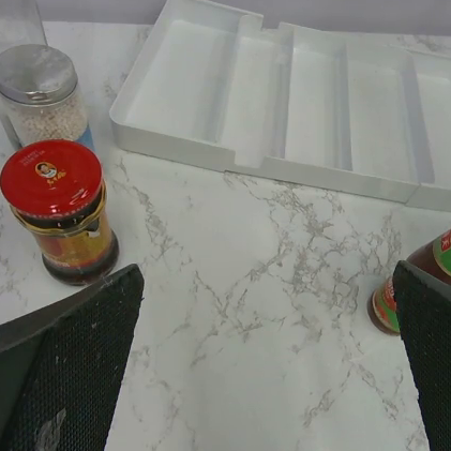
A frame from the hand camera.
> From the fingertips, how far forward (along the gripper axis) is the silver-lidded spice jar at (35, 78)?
About 19.9 cm.
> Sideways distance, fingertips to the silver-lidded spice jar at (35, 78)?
Left by 17.4 cm.
